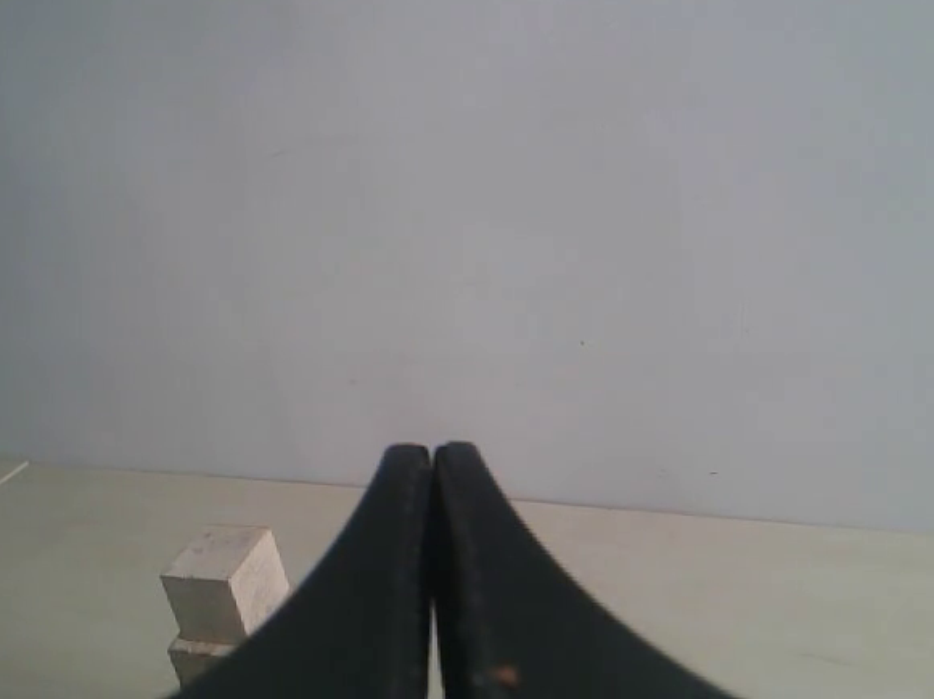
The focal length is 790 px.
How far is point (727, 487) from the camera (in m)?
0.669
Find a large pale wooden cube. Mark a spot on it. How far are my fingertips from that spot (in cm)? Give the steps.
Where the fingertips would meet: pixel (431, 505), depth ≈ 12.0 cm
Large pale wooden cube: pixel (225, 582), depth ≈ 36.2 cm
Ahead = object depth − fingertip depth = 36.2 − 12.0 = 24.2 cm
Right of the fingertips ≈ -9.0 cm
Down from the fingertips ≈ 10.3 cm
Straight-line distance = √(ahead² + right² + down²) = √(24.2² + (-9.0)² + 10.3²) = 27.8 cm
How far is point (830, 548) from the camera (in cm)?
62.5
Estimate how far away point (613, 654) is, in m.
0.066
